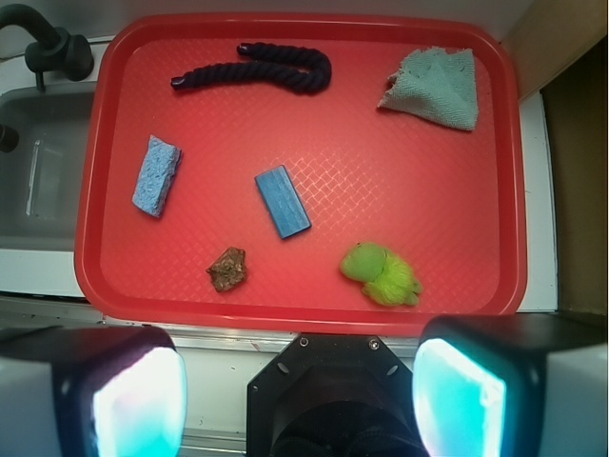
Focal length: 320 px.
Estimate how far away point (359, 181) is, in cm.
29.7
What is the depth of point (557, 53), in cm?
23.4
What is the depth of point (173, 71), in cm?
31.7
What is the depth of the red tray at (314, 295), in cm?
30.5
